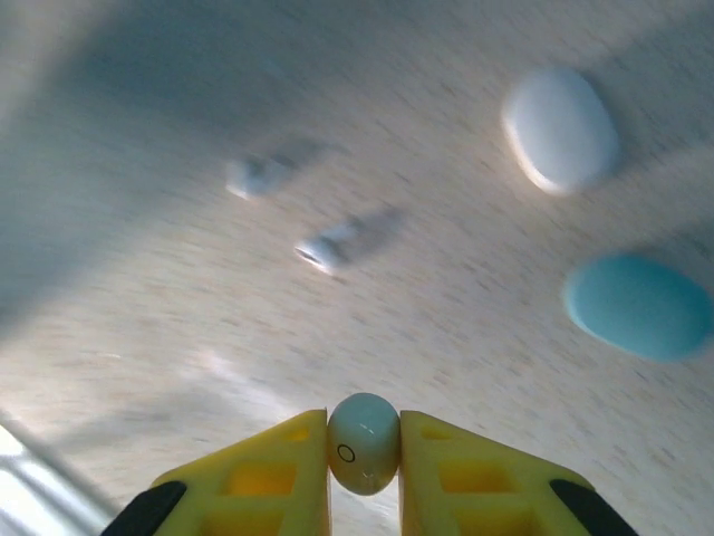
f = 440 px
(1) Could you estimate how far pixel <21, 458> is from the camera?
Solution: 281 millimeters
(2) Could you estimate how far pixel <652, 351> is from the camera?
Solution: 188 millimeters
(3) Could you estimate how far pixel <528, 240> is from the camera?
Solution: 226 millimeters
(4) Could you estimate how far pixel <272, 471> is from the camera?
Solution: 71 millimeters
